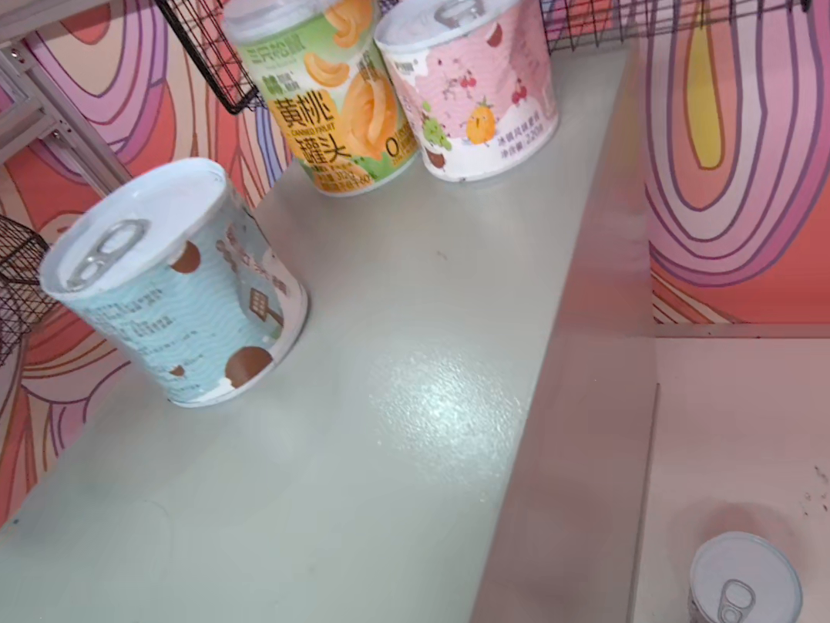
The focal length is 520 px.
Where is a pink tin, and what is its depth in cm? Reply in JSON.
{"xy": [460, 39], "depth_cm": 21.4}
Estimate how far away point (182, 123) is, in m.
0.641
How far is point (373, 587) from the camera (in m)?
0.146
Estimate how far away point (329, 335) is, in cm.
22.1
